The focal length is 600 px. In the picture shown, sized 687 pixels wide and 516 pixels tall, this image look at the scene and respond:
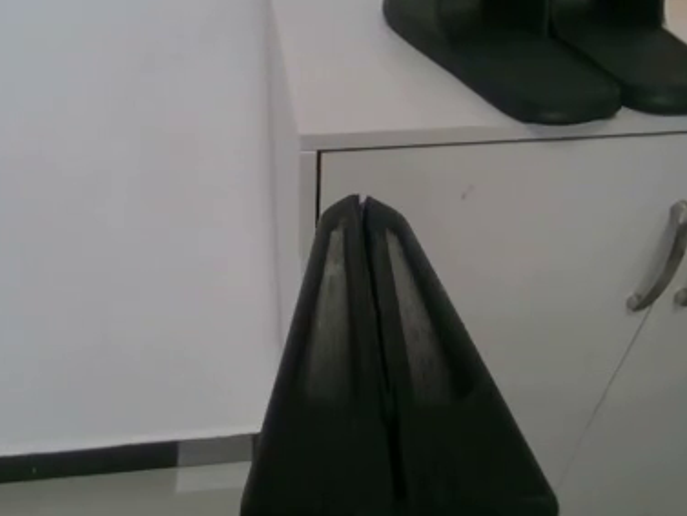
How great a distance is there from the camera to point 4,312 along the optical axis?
0.508 metres

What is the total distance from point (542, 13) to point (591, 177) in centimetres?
8.0

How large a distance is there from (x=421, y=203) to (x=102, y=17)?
10.41 inches

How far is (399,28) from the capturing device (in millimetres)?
277

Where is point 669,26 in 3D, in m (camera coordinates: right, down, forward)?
(0.152, -0.108, 0.284)

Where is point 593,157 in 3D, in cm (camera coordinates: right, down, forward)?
(9.7, -4.0, 23.9)

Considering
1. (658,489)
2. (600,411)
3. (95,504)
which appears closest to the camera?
(600,411)

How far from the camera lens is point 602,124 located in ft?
0.755

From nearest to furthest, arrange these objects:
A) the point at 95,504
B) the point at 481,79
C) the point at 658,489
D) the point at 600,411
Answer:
the point at 481,79 < the point at 600,411 < the point at 658,489 < the point at 95,504

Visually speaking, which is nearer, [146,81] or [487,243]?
[487,243]

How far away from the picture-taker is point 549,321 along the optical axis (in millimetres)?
306

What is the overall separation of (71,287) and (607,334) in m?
0.412

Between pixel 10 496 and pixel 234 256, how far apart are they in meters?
0.409

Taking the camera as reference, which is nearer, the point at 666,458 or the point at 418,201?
the point at 418,201

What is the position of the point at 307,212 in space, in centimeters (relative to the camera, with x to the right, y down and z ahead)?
(-1.4, -1.7, 22.7)

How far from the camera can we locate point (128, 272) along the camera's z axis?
1.646 ft

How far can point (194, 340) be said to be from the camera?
56.6 centimetres

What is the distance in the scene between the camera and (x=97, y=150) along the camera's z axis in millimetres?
427

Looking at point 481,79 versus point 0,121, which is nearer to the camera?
point 481,79

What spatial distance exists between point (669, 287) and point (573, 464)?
173 mm

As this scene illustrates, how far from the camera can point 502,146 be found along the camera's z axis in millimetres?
227

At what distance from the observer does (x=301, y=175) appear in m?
0.217

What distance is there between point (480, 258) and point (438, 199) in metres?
0.042
